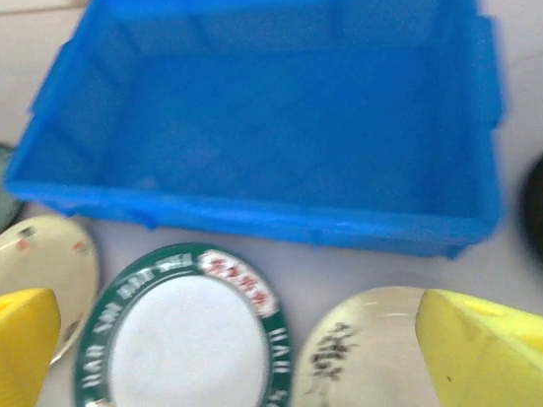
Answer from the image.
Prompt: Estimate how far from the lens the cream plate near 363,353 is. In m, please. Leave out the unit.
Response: 0.276

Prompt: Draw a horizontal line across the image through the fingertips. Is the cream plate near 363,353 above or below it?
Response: below

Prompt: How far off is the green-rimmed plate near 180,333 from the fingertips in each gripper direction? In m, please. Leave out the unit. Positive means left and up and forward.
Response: 0.045, -0.188, 0.152

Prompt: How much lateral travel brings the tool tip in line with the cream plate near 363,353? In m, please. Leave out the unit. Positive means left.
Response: -0.091

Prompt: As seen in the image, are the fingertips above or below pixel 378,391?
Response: above

